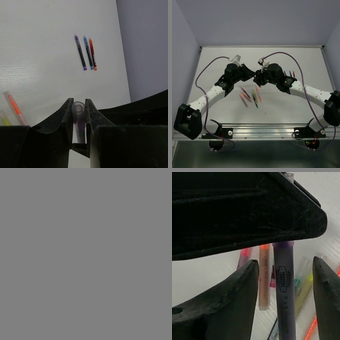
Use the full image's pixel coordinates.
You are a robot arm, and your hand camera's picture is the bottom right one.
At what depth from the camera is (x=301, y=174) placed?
1.113 ft

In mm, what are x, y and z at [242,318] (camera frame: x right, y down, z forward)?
(-5, 25, 105)

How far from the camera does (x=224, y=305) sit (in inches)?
3.29

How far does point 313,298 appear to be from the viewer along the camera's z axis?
1.012 ft

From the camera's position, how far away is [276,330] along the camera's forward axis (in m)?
0.319

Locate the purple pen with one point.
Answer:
[285,318]

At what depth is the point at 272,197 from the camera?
11.0 centimetres

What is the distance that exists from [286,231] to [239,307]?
41 mm

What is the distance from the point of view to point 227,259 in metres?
0.365

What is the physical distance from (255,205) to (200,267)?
284mm

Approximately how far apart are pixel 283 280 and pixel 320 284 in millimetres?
31

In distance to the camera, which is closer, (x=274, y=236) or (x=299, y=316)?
(x=274, y=236)

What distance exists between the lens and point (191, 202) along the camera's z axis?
0.341 feet

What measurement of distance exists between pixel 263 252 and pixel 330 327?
0.265m

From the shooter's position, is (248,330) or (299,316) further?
(299,316)

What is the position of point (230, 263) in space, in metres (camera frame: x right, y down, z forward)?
(-0.035, 0.010, 0.362)

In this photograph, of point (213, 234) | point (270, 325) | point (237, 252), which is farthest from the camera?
point (237, 252)

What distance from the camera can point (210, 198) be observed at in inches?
4.14
